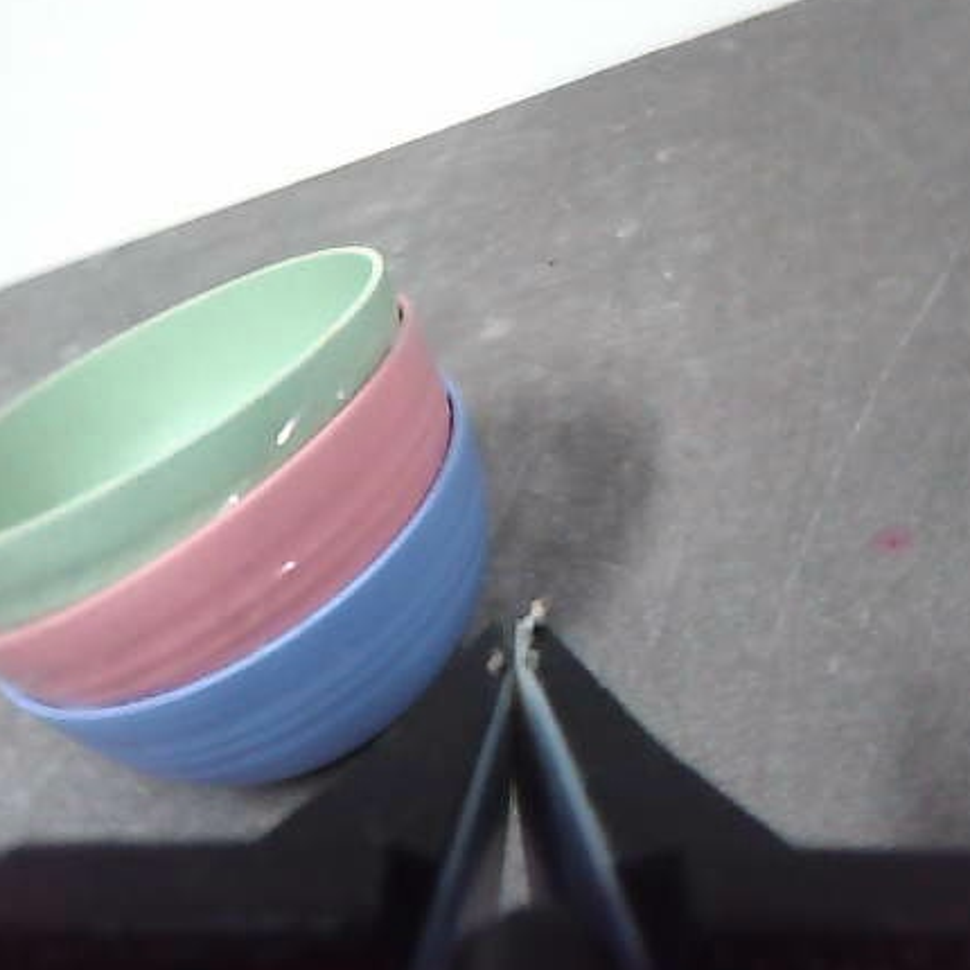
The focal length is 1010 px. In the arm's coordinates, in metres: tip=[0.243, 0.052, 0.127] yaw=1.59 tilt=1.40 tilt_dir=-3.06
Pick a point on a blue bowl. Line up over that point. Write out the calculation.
Blue bowl: at (310, 695)
Spot straight below the gripper: below the picture
Gap right in the picture ≈ -0.079 m
Gap up in the picture ≈ 0.083 m
Picture right, in the arm's axes = (cos(yaw), sin(yaw)) = (cos(1.59), sin(1.59)) = (-0.019, 1.000)
Picture up, in the arm's axes = (-sin(yaw), cos(yaw)) = (-1.000, -0.019)
Move = gap right × picture right + gap up × picture up = -0.079 × (-0.019, 1.000) + 0.083 × (-1.000, -0.019) = (-0.081, -0.081) m
Goal = tip + move = (0.243, 0.052) + (-0.081, -0.081) = (0.162, -0.029) m
Length of the move = √((-0.081)² + (-0.081)²) = 0.115 m
Already lined up (within 0.02 m)? 0.115 ≥ 0.02, so no
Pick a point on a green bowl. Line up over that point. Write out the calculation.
Green bowl: at (150, 431)
Spot straight below the gripper: below the picture
Gap right in the picture ≈ -0.147 m
Gap up in the picture ≈ 0.201 m
Picture right, in the arm's axes = (cos(yaw), sin(yaw)) = (cos(1.59), sin(1.59)) = (-0.019, 1.000)
Picture up, in the arm's axes = (-sin(yaw), cos(yaw)) = (-1.000, -0.019)
Move = gap right × picture right + gap up × picture up = -0.147 × (-0.019, 1.000) + 0.201 × (-1.000, -0.019) = (-0.198, -0.151) m
Goal = tip + move = (0.243, 0.052) + (-0.198, -0.151) = (0.045, -0.099) m
Length of the move = √((-0.198)² + (-0.151)²) = 0.249 m
Already lined up (within 0.02 m)? 0.249 ≥ 0.02, so no
